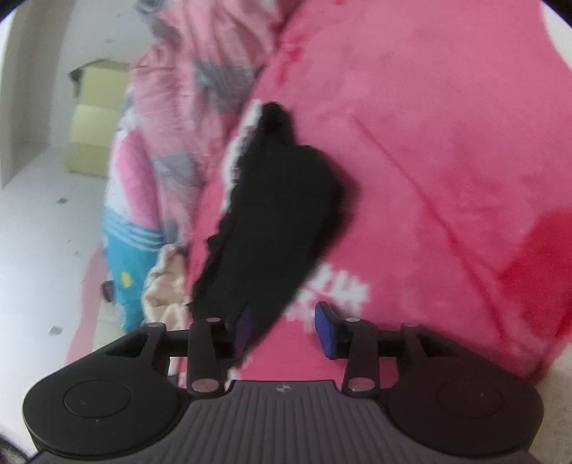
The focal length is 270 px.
Relative to the camera, the point at <272, 50> sits at a depth of 0.415 m.
Relative to the camera, the pink blanket near <428, 160> sits at a depth of 0.113 m.
Relative to the camera, the point at <418, 160> sits at a depth of 0.119 m.
Relative to the camera, the yellow-green box near <93, 124> sits at a depth of 1.631 m.
Relative to the camera, the cream cloth near <163, 295> sits at a depth of 0.731 m.
